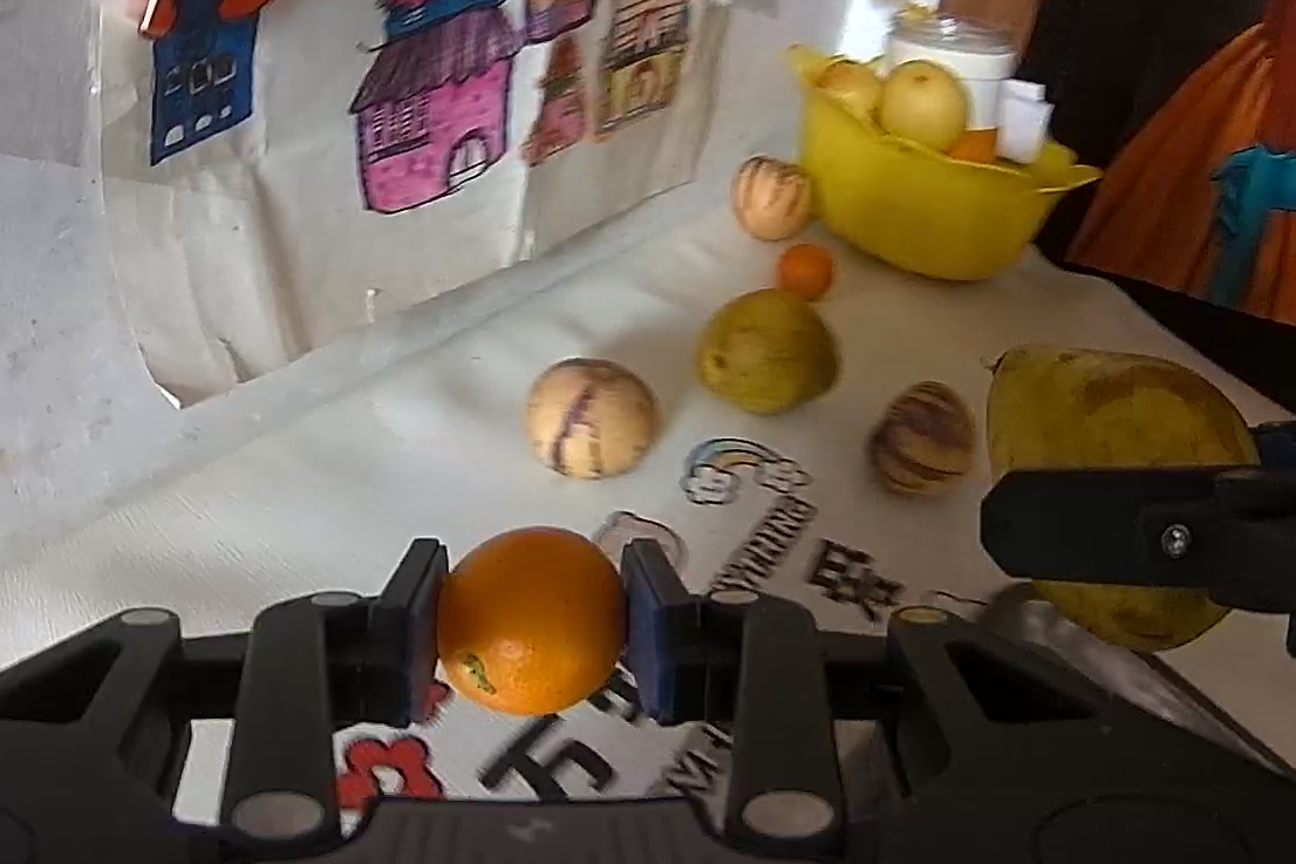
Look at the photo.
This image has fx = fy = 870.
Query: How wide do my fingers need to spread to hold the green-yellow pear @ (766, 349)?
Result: Approximately 0.061 meters
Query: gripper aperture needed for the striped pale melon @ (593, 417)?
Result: Approximately 0.052 meters
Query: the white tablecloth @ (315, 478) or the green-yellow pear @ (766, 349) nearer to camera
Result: The white tablecloth
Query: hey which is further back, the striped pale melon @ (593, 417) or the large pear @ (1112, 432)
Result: The striped pale melon
